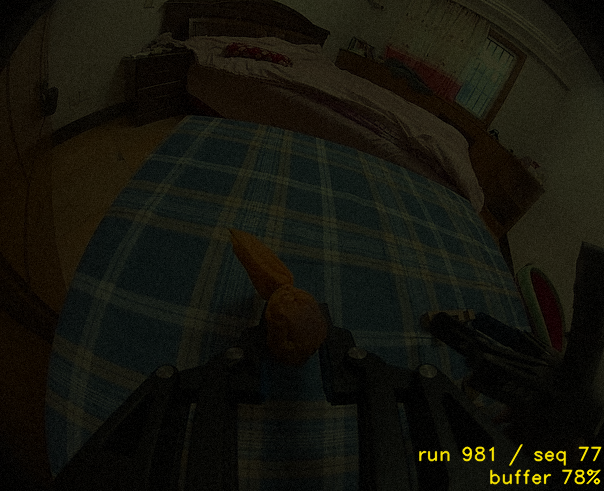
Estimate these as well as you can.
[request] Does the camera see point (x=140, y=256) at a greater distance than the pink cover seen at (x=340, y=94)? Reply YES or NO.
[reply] NO
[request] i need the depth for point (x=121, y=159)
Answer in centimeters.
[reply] Point (x=121, y=159) sits about 92.2 centimetres away.
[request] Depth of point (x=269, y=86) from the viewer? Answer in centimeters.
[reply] I'd estimate 89.7 centimetres.
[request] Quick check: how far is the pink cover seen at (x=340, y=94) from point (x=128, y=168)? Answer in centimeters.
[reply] Straight line: 108.5 centimetres.
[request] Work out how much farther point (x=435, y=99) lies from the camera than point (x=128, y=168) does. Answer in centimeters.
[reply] My estimate is 122.2 centimetres.
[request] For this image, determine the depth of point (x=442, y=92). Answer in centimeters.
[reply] Roughly 213.3 centimetres.
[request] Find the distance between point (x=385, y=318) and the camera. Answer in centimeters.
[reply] I'd say 16.1 centimetres.
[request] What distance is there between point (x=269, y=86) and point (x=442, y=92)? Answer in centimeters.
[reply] Best guess: 276.1 centimetres.
